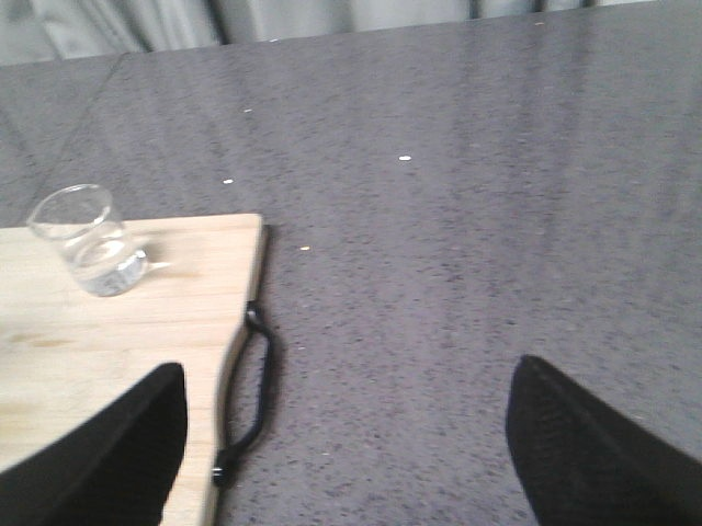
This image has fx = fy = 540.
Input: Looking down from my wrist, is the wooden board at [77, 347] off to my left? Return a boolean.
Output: true
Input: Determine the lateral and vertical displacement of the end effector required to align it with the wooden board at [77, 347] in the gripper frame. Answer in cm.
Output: left: 17.1 cm, down: 10.4 cm
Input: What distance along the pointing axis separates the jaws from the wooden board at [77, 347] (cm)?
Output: 19.9 cm
